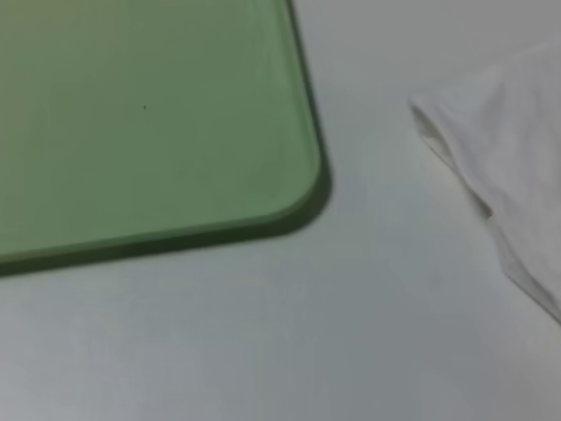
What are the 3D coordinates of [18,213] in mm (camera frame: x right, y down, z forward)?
(-127, 2, 403)

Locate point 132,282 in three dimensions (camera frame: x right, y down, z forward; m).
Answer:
(-0.069, 0.034, 0.385)

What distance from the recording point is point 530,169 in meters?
0.412

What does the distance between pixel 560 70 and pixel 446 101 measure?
6.2 cm

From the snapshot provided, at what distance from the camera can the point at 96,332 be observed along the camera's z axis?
0.373m

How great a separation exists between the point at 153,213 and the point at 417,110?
0.142 meters

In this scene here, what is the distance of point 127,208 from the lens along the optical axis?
1.325ft

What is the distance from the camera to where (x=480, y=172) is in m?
0.410

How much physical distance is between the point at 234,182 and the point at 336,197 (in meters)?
0.050

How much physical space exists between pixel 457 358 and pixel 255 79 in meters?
0.180

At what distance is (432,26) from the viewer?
0.461 meters

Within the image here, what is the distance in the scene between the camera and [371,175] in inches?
16.21

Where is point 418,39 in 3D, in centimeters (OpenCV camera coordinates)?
(7.4, -9.2, 45.6)

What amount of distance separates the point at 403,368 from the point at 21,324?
0.566ft

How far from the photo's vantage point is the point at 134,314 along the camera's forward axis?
37.7 cm

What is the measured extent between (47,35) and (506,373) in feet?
0.978

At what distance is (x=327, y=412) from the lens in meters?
0.352

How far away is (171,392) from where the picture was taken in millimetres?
358
